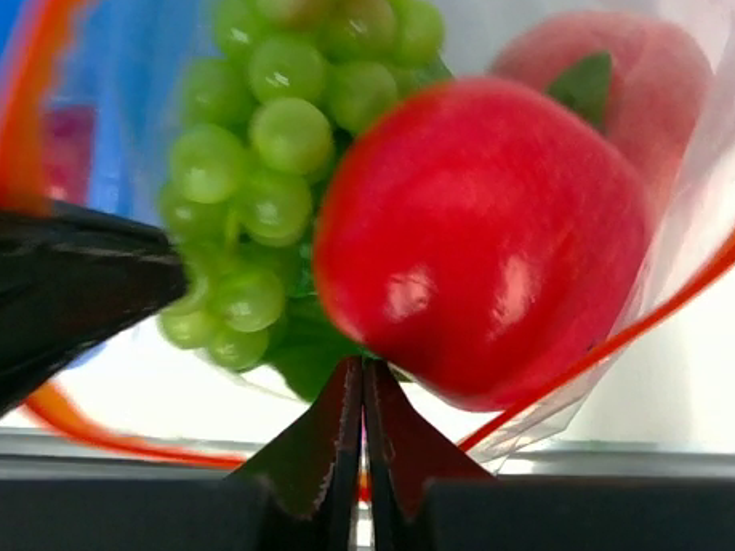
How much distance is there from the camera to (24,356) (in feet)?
0.441

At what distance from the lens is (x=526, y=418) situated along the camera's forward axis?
36.7 centimetres

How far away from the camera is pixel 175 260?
0.147 m

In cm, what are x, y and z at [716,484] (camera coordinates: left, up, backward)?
(-1.9, -1.2, -3.4)

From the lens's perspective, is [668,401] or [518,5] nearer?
[518,5]

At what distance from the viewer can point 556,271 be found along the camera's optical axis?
12.9 cm

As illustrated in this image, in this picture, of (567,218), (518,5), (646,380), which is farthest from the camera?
(646,380)

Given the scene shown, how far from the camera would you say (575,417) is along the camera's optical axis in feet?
1.186

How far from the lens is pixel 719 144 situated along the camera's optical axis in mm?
306

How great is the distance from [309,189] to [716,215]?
249 mm

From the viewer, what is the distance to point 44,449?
467 millimetres

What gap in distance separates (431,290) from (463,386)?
0.91 inches

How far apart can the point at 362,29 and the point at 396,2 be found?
0.043 ft

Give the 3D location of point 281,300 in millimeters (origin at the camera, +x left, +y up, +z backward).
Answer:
(23, -7, -166)

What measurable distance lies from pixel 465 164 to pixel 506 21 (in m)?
0.213

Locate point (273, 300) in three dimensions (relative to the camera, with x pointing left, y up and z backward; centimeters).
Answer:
(2.5, -0.6, -16.3)

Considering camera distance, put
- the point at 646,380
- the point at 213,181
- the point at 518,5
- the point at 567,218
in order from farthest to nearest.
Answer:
the point at 646,380
the point at 518,5
the point at 213,181
the point at 567,218

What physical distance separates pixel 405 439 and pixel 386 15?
115 mm

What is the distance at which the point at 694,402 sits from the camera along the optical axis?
13.53 inches

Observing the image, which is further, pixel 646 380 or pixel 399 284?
pixel 646 380

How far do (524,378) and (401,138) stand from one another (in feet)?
0.196

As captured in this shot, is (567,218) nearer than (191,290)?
Yes

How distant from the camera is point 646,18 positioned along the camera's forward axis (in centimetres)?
27.9
